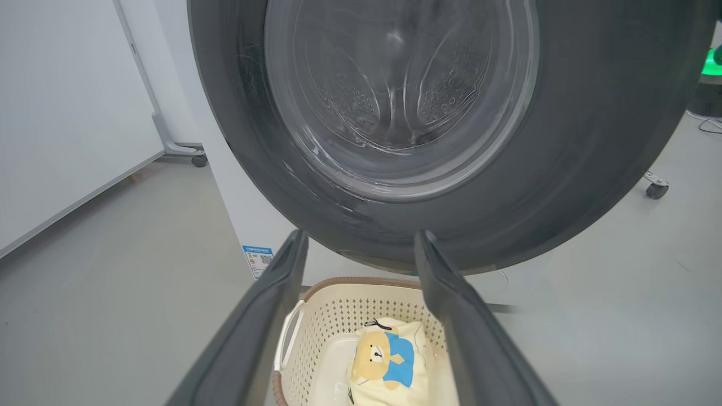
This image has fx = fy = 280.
**Question:** what is distance of the surface at (155,341) to the camera
**Answer:** 0.548 m

**Question:** Report the depth value at the surface at (118,157).
**Answer:** 1.008 m

**Question:** If you measured straight from the surface at (132,33) to the surface at (298,198) with a ruler, what would you get?
**Answer:** 1.116 m

**Question:** The surface at (132,33): how much farther than the surface at (335,286)?
**Answer:** 0.512 m

**Question:** Give me the range from the camera to the surface at (221,217).
**Answer:** 0.889 m

**Question:** Quick check: how far is the surface at (335,286) from the surface at (118,157)?
**Answer:** 1.040 m

